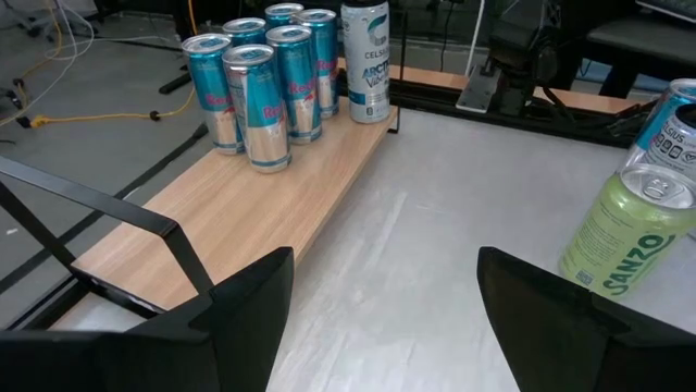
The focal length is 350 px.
To close up the space between the gripper and the white-and-blue can near (203,47), which way should the gripper move sideways?
Answer: left
Assuming the fingertips can cover 6 inches in a straight line, is the white can near (365,96) close enough for them to reach? Yes or no?
Answer: no
Does a forward move of 15 inches take the gripper's fingertips past the white-and-blue can near (203,47)? Yes or no?
Answer: yes
